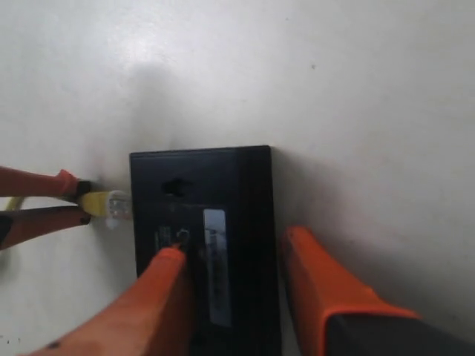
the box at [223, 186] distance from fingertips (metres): 0.027
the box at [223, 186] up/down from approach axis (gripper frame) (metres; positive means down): -0.022
